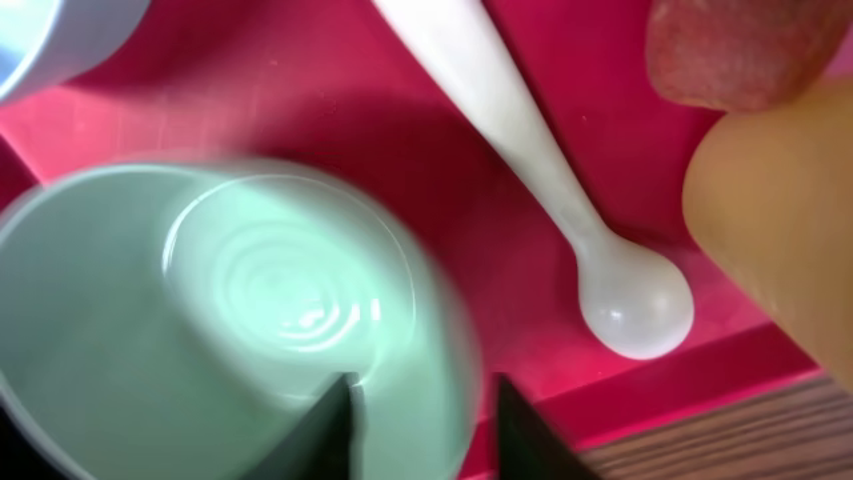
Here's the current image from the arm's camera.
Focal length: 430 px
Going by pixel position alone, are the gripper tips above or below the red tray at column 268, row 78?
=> Below.
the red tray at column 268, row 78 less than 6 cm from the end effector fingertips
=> No.
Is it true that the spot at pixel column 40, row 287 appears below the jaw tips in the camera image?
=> No.
